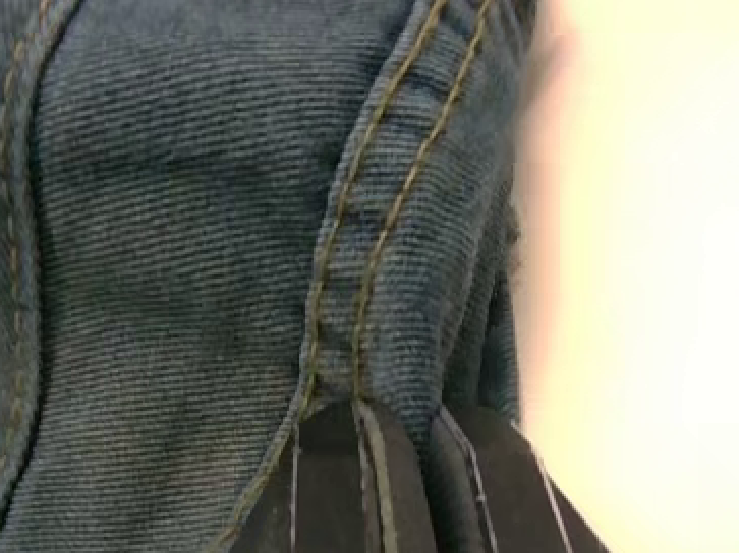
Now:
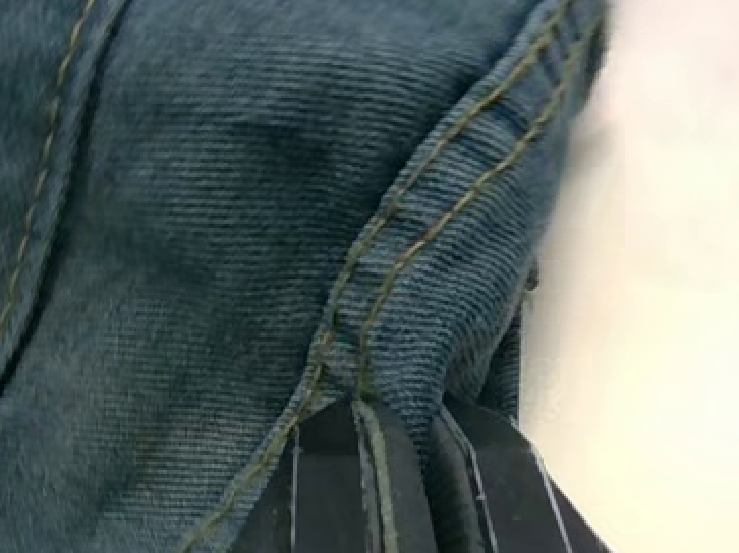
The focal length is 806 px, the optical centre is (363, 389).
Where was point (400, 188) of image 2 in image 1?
moved
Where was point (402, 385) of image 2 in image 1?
moved
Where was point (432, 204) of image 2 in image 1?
moved
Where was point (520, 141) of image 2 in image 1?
moved
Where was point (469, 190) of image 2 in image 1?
moved
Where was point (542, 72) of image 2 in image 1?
moved
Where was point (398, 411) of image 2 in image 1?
moved
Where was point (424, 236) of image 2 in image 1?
moved
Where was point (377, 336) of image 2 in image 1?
moved
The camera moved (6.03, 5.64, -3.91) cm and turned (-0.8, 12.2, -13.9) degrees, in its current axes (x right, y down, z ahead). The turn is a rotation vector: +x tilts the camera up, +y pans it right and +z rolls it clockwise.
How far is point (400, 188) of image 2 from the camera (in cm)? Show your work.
In image 1: it moved, so can't triangulate
Depth ≈ 9.3 cm
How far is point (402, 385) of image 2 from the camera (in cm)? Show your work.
In image 1: it moved, so can't triangulate
Depth ≈ 8.8 cm
